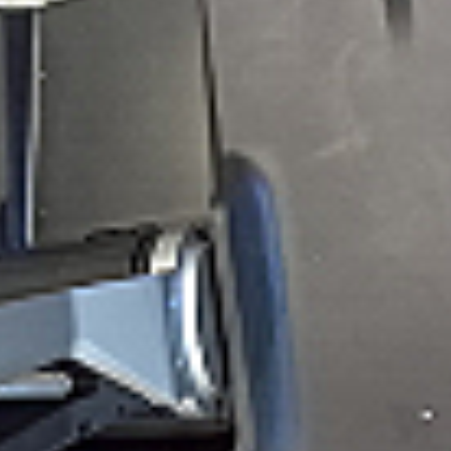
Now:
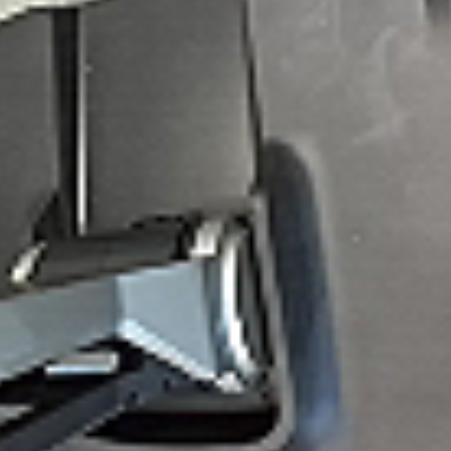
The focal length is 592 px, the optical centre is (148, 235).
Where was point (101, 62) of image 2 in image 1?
[55, 67]
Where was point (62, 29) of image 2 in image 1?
[15, 31]
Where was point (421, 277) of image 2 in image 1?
[383, 295]
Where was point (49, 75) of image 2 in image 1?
out of view
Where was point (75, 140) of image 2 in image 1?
[25, 147]
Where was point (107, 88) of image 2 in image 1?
[60, 94]
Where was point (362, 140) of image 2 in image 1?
[324, 154]
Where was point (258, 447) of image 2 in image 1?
out of view
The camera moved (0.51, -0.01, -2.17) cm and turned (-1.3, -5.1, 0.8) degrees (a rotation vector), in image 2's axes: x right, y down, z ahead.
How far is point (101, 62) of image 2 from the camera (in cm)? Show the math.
Match in image 1: (55, 67)
Lens distortion: small
With the camera's turn undone = (55, 67) rotated by (1.3, 5.1, -0.8) degrees = (106, 55)
Shift in y = 55 - 62 = -7 px, too small to triangulate
Depth by eye ≈ 58.3 cm
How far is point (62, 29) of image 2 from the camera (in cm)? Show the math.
Match in image 1: (15, 31)
Lens distortion: small
With the camera's turn undone = (15, 31) rotated by (1.3, 5.1, -0.8) degrees = (66, 21)
Shift in y = 21 - 29 = -8 px, too small to triangulate
Depth by eye ≈ 57.8 cm
